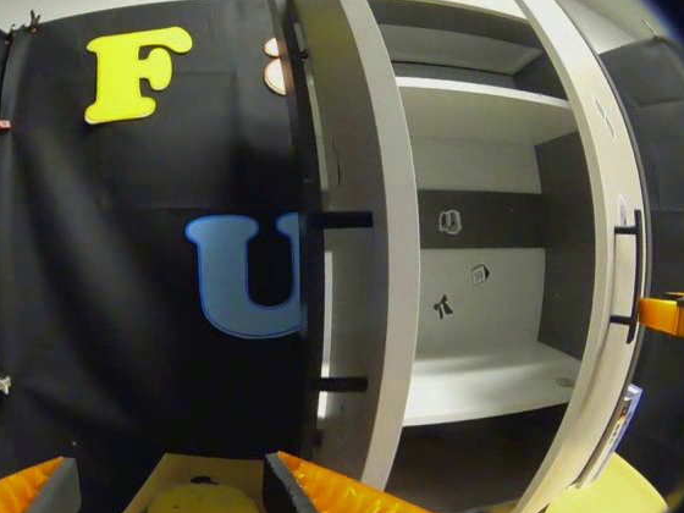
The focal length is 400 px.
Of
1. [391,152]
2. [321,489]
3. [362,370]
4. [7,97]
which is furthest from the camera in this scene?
[7,97]

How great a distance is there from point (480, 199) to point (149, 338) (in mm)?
826

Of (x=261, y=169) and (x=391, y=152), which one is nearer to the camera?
(x=391, y=152)

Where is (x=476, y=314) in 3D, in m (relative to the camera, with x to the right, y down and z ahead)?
(0.281, 0.120, 0.751)

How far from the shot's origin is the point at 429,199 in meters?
0.732

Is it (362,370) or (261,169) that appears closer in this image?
(362,370)

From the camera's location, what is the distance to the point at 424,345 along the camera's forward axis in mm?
735

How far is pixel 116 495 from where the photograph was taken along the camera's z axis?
796 millimetres

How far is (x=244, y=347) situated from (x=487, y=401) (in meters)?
0.602

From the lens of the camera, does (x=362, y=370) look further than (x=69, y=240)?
No

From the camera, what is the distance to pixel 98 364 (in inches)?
30.99

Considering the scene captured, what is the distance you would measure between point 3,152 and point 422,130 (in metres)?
0.964

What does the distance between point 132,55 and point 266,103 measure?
39.5cm

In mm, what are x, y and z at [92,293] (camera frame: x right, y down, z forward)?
(-583, 100, 780)

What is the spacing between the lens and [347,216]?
216 mm

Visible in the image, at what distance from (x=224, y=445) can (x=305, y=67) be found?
974 mm

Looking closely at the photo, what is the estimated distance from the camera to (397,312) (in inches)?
7.33

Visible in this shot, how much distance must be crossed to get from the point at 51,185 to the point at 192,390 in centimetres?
69.1

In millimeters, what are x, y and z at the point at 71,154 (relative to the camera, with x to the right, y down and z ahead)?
(-629, -304, 754)

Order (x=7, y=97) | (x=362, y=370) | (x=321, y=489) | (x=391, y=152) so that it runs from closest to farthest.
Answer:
(x=321, y=489)
(x=391, y=152)
(x=362, y=370)
(x=7, y=97)

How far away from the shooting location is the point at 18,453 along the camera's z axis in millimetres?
621

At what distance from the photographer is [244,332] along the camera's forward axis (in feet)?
2.917

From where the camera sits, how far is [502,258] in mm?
759
